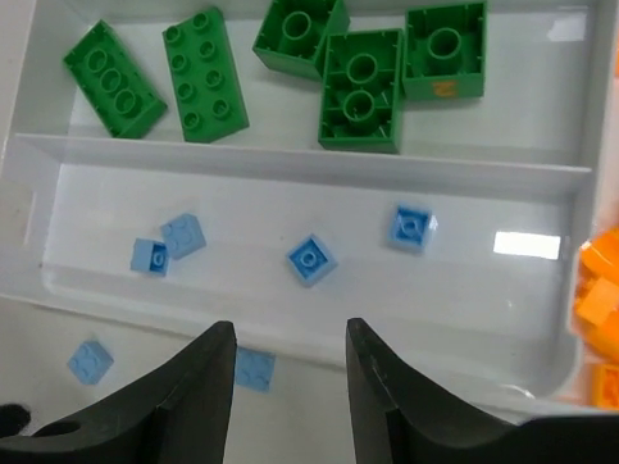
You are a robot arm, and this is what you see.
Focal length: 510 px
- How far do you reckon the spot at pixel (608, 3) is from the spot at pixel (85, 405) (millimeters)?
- 290 millimeters
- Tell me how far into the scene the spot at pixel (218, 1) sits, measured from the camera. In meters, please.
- 0.249 meters
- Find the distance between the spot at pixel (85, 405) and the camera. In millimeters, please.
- 253 millimeters
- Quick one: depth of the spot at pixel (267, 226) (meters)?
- 0.236 meters
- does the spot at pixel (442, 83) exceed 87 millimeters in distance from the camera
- yes
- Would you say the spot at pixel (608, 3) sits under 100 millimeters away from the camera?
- no
